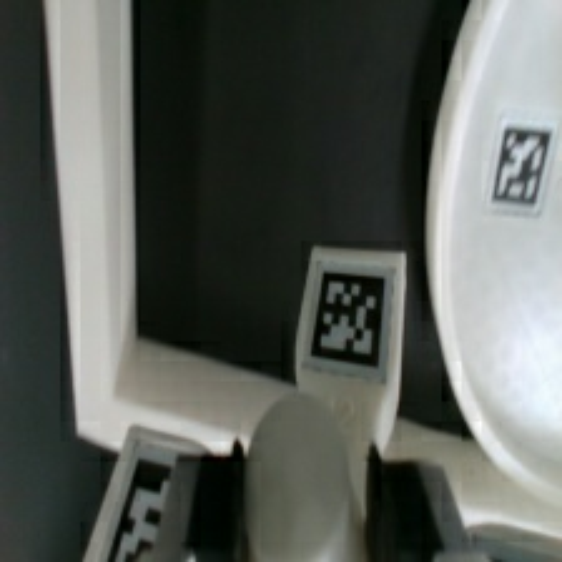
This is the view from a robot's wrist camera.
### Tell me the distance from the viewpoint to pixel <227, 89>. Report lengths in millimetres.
About 183 mm

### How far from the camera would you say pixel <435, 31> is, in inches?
About 6.7 in

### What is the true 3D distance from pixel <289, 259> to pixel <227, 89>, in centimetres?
About 5.7 cm

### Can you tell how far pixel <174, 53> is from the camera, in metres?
About 0.181 m

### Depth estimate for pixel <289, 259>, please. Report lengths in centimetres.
About 20.4 cm

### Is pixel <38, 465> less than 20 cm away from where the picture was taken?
No

